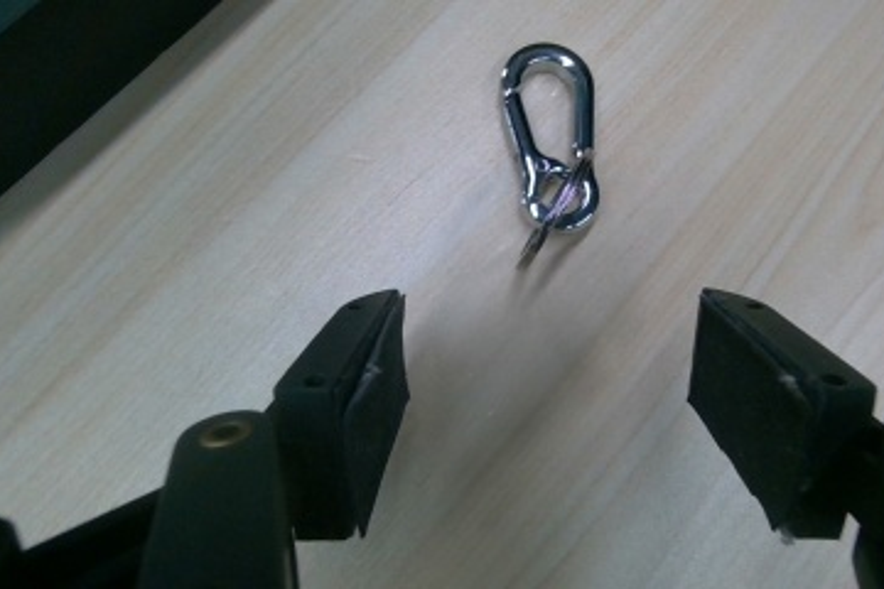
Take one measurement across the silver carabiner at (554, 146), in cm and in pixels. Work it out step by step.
Real size: about 4.7 cm
Edges: (542, 46), (565, 229)
Size in the image = sqrt((565 - 542)^2 + (229 - 46)^2) = 184 px
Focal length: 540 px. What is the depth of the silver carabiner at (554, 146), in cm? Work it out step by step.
Depth = focal length * real size / size in the image = 540 * 4.7 / 184 = 13.8 cm
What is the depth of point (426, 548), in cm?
12.1
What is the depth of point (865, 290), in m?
0.14
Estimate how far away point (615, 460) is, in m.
0.13
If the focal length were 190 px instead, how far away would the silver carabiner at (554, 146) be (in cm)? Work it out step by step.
Depth = focal length * real size / size in the image = 190 * 4.7 / 184 = 4.9 cm
